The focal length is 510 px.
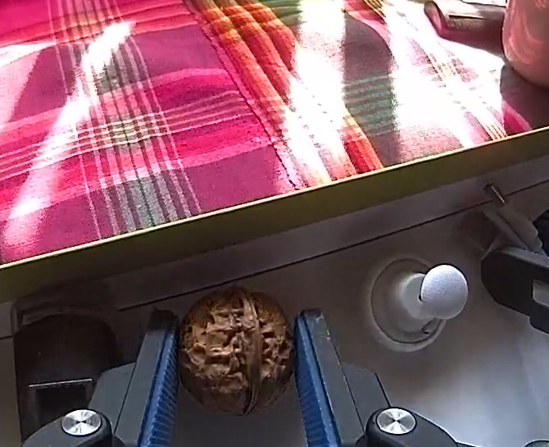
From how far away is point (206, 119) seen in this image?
0.176 m

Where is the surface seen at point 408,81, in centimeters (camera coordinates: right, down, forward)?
(5.6, -5.7, 19.7)

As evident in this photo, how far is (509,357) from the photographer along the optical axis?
5.33 inches

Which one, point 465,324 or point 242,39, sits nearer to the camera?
point 465,324

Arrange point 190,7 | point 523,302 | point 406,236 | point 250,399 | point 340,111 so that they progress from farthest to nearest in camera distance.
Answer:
point 190,7, point 340,111, point 406,236, point 523,302, point 250,399

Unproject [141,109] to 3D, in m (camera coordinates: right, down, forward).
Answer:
(-0.048, -0.041, 0.175)

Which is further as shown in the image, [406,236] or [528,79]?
[528,79]

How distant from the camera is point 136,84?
179 mm

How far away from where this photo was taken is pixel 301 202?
12.0 centimetres

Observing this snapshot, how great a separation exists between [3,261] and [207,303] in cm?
7.0

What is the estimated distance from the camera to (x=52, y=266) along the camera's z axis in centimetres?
10.5

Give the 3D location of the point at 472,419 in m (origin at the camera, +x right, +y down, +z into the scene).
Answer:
(0.055, 0.054, 0.125)

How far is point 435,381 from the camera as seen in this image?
0.427ft

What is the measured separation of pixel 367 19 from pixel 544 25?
0.083 meters

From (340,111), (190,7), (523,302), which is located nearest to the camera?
(523,302)

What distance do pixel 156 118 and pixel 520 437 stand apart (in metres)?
0.158

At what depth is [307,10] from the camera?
0.709 ft

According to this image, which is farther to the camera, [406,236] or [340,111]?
[340,111]

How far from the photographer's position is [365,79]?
0.195 metres

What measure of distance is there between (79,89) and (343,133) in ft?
0.328

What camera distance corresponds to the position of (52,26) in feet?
0.651

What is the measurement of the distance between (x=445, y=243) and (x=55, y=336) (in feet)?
0.377

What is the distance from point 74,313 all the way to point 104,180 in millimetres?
57
